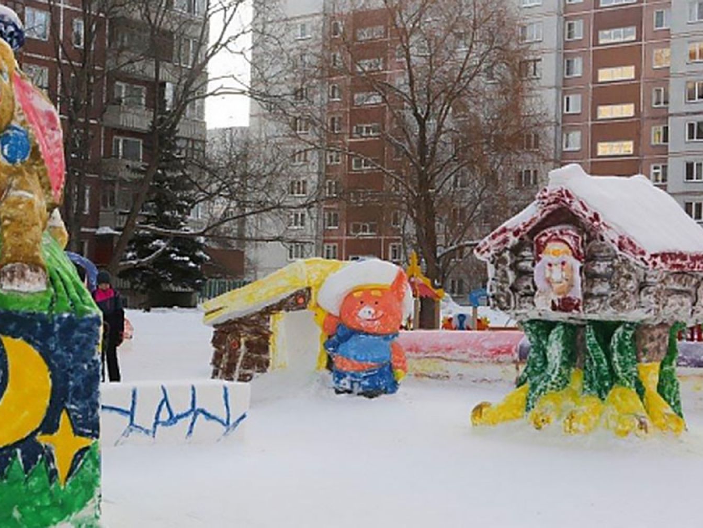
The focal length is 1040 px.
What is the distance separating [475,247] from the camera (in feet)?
34.5

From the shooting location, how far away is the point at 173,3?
25687 mm

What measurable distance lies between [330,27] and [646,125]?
72.5ft

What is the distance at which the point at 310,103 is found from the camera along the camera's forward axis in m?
25.1

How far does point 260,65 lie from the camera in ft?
79.6

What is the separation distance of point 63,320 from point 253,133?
1602 inches

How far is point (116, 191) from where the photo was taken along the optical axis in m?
38.6

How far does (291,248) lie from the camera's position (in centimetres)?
4019

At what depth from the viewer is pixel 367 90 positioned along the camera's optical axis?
2669 centimetres

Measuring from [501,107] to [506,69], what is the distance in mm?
994

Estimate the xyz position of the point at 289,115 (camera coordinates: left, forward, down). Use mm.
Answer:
(1431, 23866, -3422)

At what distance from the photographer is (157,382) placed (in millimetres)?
9074

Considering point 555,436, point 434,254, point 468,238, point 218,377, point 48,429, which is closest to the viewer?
point 48,429

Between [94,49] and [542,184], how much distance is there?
1379 centimetres

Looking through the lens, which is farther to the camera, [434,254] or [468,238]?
[468,238]

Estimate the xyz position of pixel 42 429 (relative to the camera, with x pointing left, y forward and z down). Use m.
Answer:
(1.47, 4.88, 0.79)

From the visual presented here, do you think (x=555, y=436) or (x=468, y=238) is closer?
(x=555, y=436)

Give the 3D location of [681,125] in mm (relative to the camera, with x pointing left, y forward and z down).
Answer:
(-13691, 43714, -5729)

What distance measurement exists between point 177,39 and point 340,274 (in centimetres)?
1507

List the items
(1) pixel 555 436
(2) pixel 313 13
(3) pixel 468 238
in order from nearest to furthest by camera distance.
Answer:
(1) pixel 555 436, (3) pixel 468 238, (2) pixel 313 13

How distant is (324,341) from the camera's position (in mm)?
12529

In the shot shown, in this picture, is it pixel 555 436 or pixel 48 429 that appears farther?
pixel 555 436

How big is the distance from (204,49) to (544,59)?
23.4 meters
